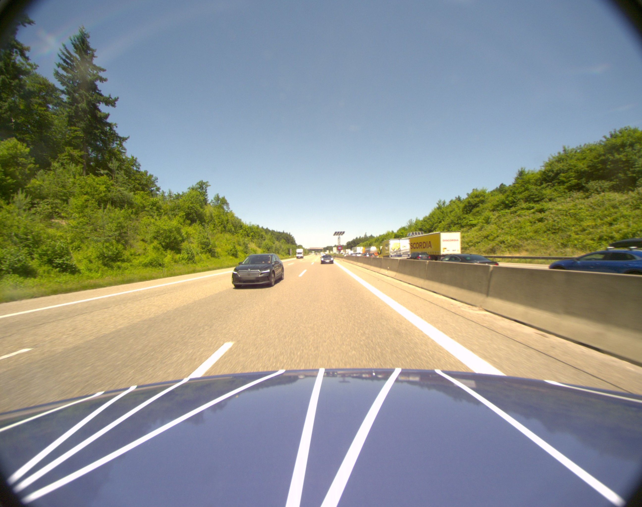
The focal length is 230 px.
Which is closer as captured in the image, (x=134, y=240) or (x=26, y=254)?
(x=26, y=254)

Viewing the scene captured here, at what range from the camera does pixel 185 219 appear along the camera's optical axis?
4437 centimetres

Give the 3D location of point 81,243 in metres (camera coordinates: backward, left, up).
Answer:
(-17.59, 18.77, 0.98)

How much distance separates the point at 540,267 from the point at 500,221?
22.6 m

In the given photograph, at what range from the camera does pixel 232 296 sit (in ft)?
30.4

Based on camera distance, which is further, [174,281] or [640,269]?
[174,281]

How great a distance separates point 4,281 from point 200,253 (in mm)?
19433

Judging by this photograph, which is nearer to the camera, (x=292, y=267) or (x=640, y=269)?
(x=640, y=269)

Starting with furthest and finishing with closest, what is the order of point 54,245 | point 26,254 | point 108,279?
point 108,279, point 54,245, point 26,254

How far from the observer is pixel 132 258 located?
20.1 m

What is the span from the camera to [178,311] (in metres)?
6.98

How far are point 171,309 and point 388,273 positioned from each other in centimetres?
1131

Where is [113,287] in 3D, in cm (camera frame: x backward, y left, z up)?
(-1301, 1206, -180)

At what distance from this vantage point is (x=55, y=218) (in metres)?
19.7

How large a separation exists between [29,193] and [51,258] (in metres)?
10.1

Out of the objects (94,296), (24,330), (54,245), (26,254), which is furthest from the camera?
(54,245)

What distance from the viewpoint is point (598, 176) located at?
2858 centimetres

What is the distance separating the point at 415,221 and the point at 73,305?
82973 millimetres

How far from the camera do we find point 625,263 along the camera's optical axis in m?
8.56

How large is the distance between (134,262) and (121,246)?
167 centimetres

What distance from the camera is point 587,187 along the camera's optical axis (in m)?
28.6

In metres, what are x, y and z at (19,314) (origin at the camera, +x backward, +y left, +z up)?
(-7.15, 9.59, -1.86)

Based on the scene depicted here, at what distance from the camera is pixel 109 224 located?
2081cm
